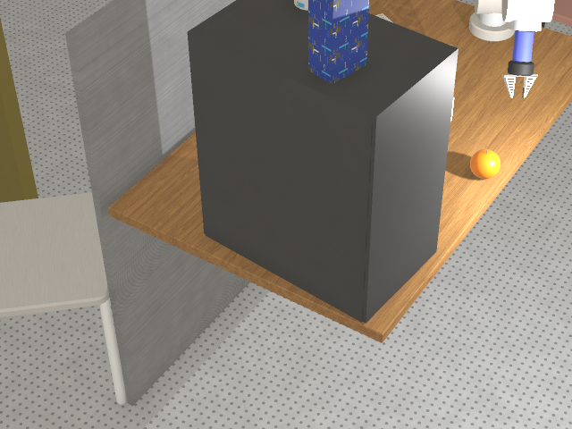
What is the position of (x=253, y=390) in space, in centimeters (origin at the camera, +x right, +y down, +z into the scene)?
(-9.6, 51.5, 328.9)

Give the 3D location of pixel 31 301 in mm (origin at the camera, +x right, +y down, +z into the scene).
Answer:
(-665, 228, 2931)

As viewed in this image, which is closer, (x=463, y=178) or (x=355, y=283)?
(x=355, y=283)

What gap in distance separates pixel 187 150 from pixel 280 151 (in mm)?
646

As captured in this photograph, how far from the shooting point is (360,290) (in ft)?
7.817

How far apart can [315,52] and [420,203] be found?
457 millimetres

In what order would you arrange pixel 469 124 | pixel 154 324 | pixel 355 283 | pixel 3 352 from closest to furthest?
pixel 355 283 < pixel 469 124 < pixel 154 324 < pixel 3 352

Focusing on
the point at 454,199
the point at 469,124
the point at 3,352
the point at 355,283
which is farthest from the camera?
the point at 3,352

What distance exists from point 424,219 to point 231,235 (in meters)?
0.450

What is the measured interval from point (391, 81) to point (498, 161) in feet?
2.312

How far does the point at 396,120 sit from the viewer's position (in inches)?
84.19

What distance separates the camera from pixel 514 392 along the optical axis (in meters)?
3.270

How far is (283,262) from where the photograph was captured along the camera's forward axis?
250.8 cm

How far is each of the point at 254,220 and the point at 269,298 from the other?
1104 millimetres

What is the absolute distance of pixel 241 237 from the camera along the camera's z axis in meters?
2.560

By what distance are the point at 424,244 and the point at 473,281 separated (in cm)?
113.5

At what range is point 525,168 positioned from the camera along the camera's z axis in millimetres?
4030

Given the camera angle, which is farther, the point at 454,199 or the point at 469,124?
the point at 469,124

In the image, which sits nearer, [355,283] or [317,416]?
[355,283]

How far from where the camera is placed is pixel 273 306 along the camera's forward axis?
3540 millimetres

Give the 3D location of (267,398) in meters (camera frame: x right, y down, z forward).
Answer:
(-0.053, 0.535, 3.266)

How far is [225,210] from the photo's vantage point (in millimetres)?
2543

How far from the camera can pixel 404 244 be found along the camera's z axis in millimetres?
2429
